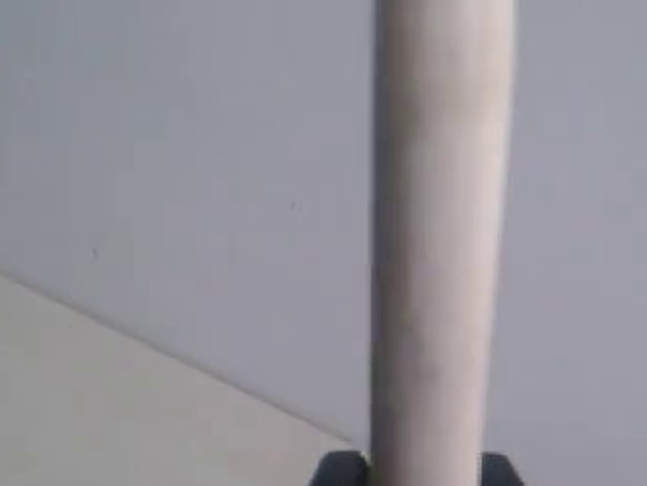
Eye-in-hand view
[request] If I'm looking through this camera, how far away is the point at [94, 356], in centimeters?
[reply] 50.7 cm
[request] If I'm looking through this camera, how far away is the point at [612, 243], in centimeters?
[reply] 36.9 cm
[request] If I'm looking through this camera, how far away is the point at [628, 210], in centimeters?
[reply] 35.9 cm
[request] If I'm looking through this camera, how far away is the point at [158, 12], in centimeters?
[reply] 40.1 cm
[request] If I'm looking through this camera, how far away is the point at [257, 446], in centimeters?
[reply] 48.6 cm
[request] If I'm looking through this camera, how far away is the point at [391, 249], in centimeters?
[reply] 8.0 cm
